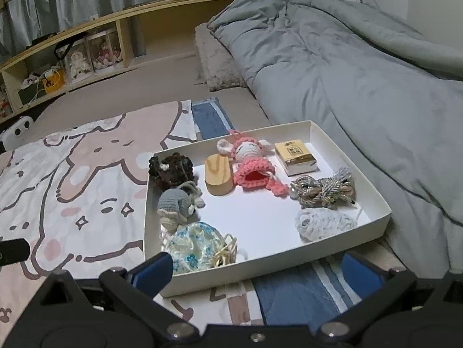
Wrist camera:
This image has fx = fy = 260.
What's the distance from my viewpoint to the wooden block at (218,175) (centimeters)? The depth is 43.3 centimeters.
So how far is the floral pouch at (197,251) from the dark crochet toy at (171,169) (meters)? Around 0.144 meters, point to point.
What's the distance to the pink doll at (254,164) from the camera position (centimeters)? About 40.9 centimeters from the camera.
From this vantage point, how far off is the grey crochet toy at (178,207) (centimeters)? Around 35.9 centimeters.
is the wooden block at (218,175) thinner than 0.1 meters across Yes.
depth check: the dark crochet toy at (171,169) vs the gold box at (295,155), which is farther The farther one is the gold box.
